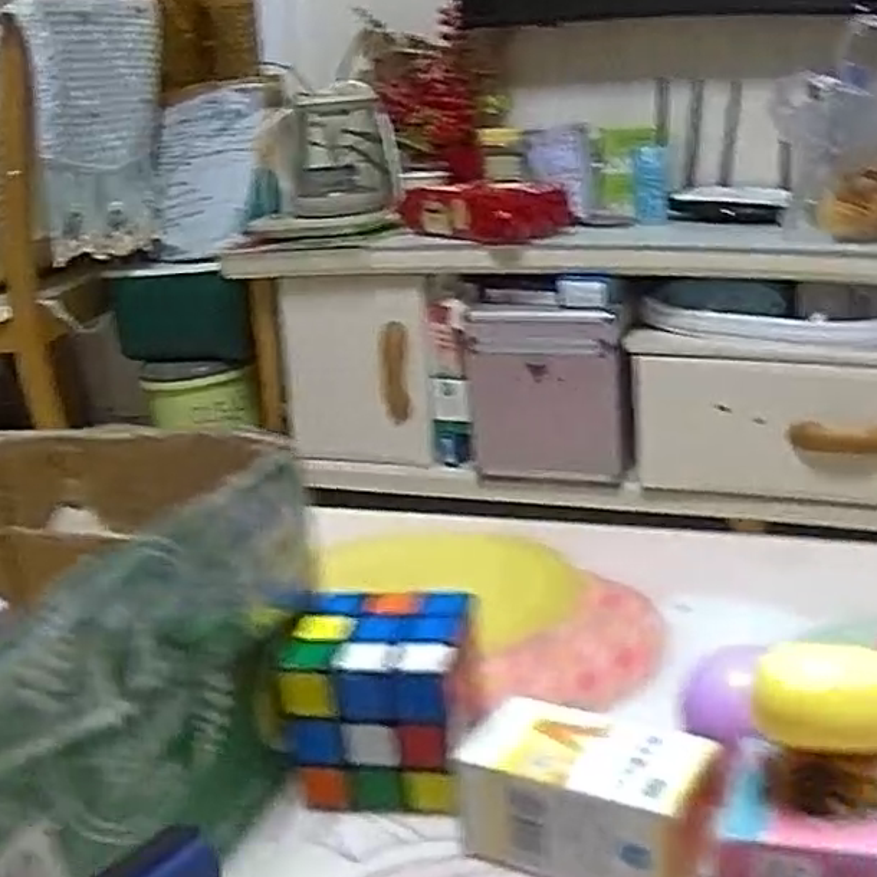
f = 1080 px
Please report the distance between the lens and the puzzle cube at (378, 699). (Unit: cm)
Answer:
The camera is 29.5 centimetres from the puzzle cube at (378, 699).
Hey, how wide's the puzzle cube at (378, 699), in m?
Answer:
0.056 metres or so.
